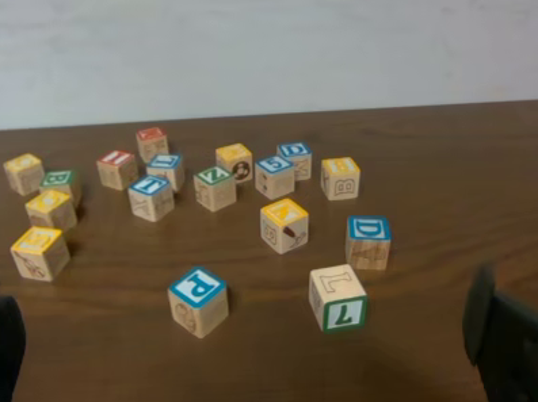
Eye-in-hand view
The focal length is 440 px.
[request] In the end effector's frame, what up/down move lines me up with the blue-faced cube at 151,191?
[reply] It's 4.3 in down.
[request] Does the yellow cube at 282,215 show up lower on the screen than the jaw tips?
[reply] No.
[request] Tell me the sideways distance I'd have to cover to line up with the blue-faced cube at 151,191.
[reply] It's 3.3 in left.
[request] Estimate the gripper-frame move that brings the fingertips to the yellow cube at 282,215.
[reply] You'd move 1.3 in right, 4.4 in down and 9.7 in forward.
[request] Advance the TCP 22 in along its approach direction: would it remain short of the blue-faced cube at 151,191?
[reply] No
